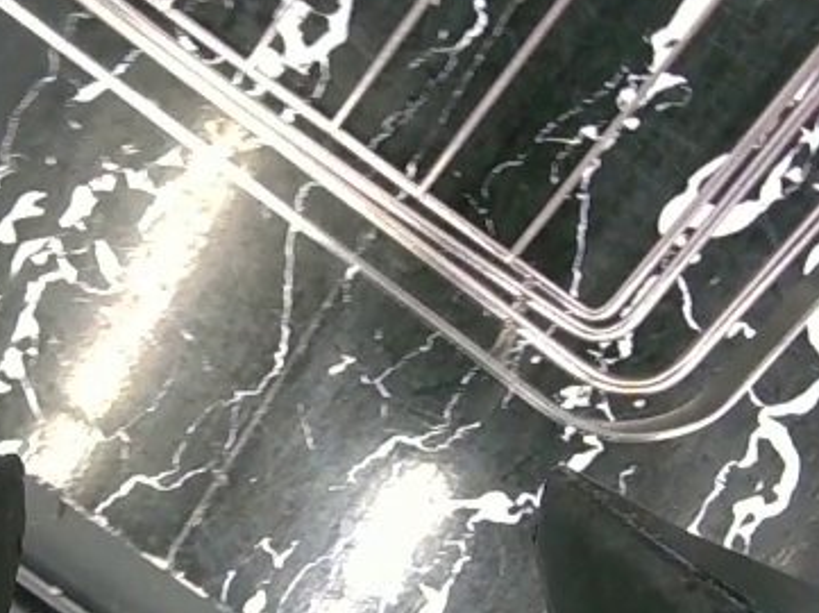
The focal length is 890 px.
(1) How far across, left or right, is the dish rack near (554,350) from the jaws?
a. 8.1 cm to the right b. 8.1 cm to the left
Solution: a
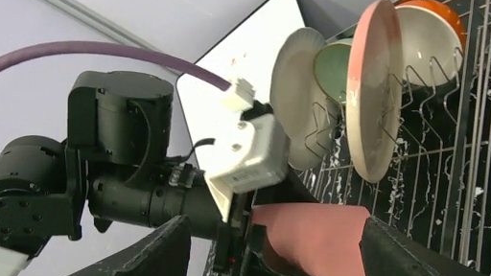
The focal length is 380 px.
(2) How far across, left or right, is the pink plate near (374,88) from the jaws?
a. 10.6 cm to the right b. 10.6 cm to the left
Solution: a
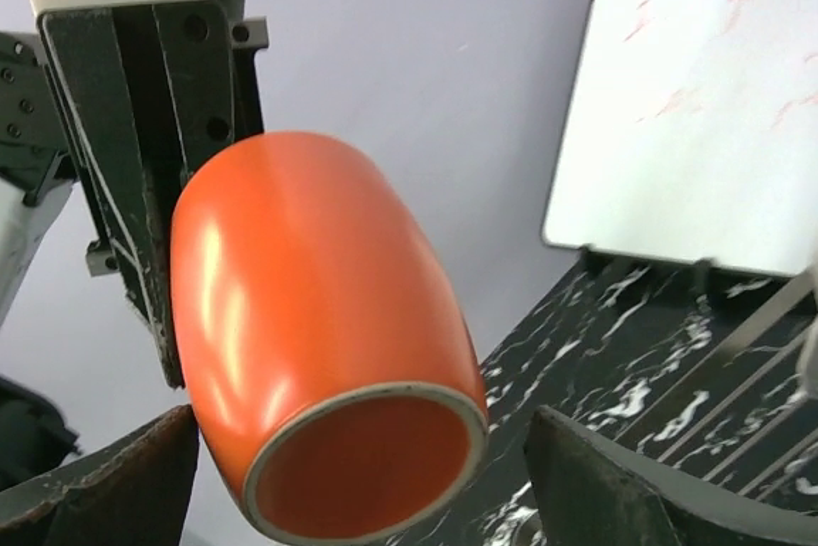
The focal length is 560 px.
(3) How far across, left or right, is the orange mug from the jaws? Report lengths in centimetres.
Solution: 0.5 cm to the left.
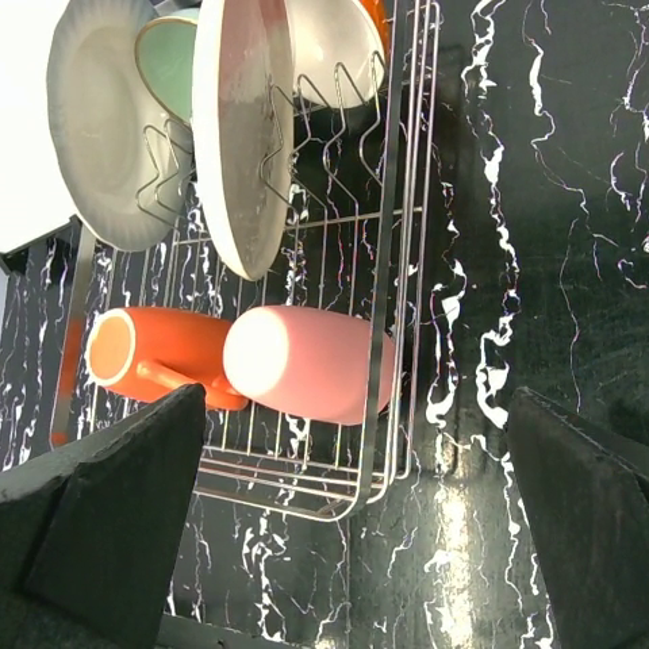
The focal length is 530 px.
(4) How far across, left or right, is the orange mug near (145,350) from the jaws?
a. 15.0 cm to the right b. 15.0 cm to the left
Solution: b
